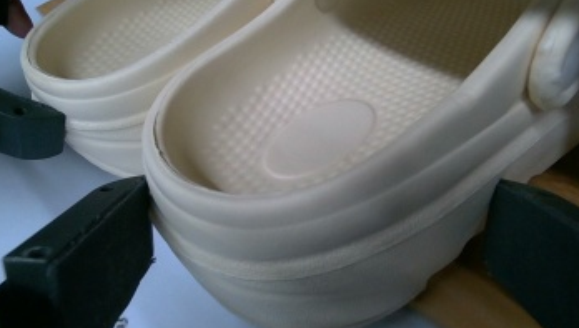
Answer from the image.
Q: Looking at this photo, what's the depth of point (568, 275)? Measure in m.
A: I'd estimate 0.068m.
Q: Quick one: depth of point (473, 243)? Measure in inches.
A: The depth is 4.5in.
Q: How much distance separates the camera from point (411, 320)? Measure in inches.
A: The depth is 4.7in.
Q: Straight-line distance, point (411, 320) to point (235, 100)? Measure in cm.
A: I'd say 9.3cm.
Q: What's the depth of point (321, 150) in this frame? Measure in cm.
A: Roughly 11.5cm.
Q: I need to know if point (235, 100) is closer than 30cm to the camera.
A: yes
